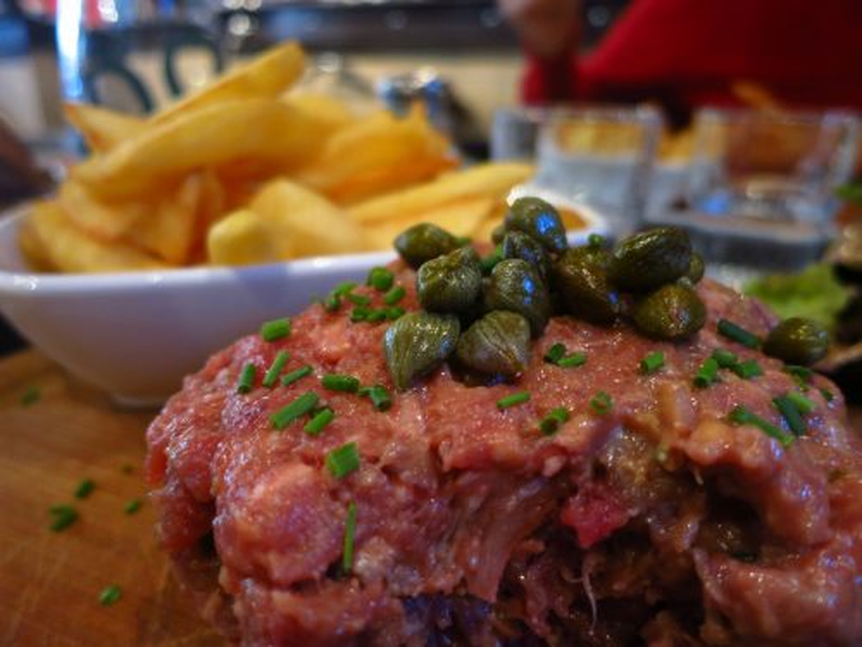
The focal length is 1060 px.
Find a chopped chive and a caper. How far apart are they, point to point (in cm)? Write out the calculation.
Chopped chive: pixel (349, 537), depth ≈ 11.5 cm
Caper: pixel (587, 285), depth ≈ 13.3 cm
Gap across the image ≈ 4.0 cm
Depth gap = 13.3 − 11.5 = 1.8 cm
Straight-line distance = √(gap across the image² + depth gap²) = √(4.0² + 1.8²) = 4.4 cm
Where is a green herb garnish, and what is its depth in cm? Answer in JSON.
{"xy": [761, 425], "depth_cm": 12.0}
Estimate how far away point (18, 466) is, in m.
0.173
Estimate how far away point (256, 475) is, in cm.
11.7
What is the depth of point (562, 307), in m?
0.137
